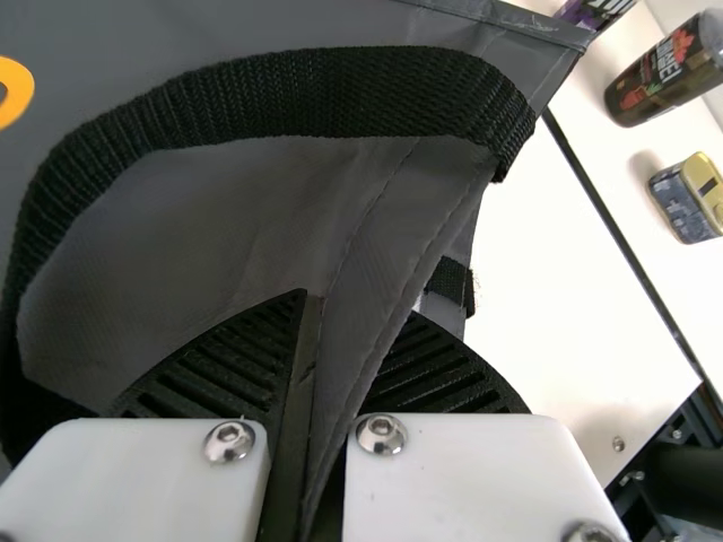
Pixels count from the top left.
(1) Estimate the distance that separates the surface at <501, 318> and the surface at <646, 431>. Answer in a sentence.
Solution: It's about 19.3 centimeters.
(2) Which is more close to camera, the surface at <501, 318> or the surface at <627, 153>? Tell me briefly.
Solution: Closer: the surface at <501, 318>
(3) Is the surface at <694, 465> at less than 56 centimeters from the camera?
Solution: Yep.
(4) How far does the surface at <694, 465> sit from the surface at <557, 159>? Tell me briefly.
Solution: Approximately 31.9 centimeters.
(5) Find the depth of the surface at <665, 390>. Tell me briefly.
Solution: Looks like 45.2 centimeters.
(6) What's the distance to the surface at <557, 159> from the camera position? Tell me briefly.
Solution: 48.0 centimeters, roughly.
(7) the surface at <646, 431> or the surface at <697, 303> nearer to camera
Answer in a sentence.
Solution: The nearer one is the surface at <646, 431>.
